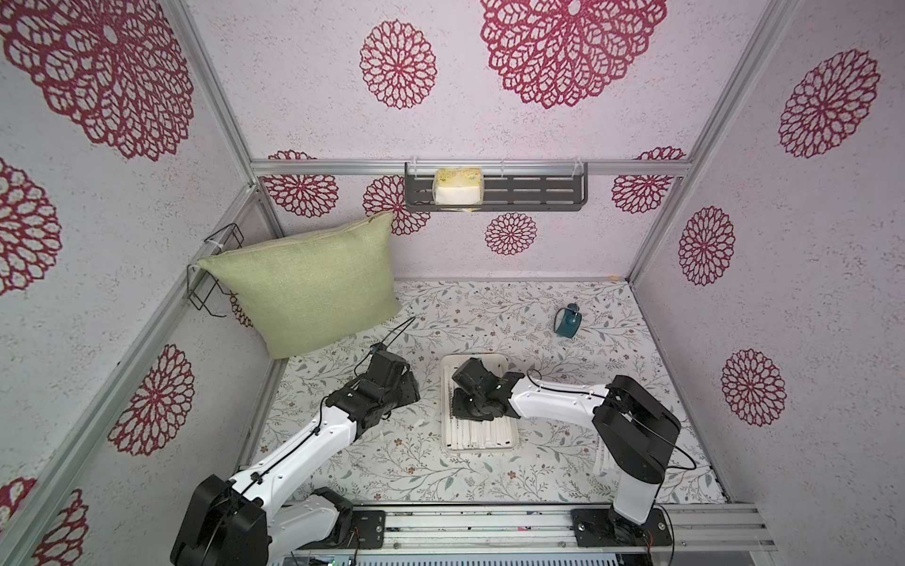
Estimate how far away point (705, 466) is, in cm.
84.6
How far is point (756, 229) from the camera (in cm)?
78.5
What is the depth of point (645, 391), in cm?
51.1
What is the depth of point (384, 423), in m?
0.912
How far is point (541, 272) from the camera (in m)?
1.286
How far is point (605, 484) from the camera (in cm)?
81.7
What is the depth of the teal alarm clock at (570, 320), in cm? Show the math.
Edge pixels: (565, 336), (576, 303)
Actual size: about 10.3 cm
Apparent size = sqrt((576 - 565)^2 + (336 - 303)^2) = 35 px
Focal length: about 350 px
Depth = focal length * actual size / apparent size = 350 * 10.3 / 35 = 103.0 cm
